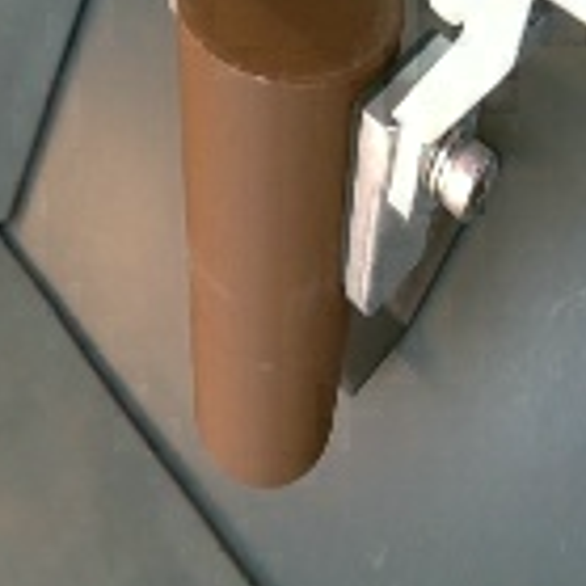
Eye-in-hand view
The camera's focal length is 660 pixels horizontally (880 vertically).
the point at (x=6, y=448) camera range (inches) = 16.1
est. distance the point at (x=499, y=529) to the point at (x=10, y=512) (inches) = 11.1
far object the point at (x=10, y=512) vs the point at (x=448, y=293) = point at (x=10, y=512)
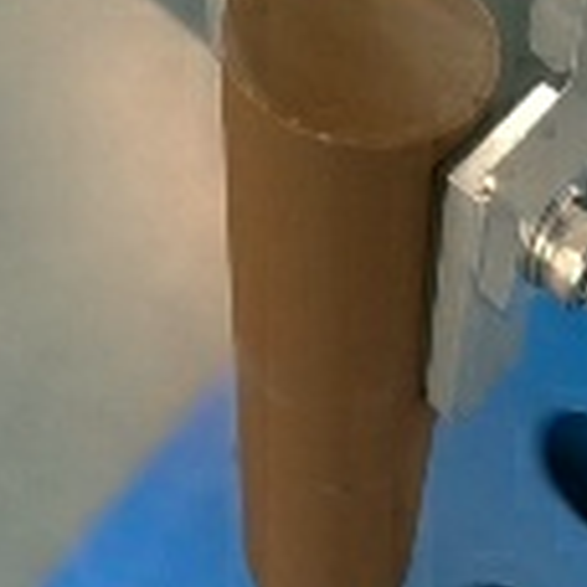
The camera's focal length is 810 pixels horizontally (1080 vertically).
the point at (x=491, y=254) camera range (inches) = 4.4
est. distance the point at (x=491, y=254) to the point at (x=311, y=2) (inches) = 1.7
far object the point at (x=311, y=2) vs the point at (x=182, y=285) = point at (x=182, y=285)
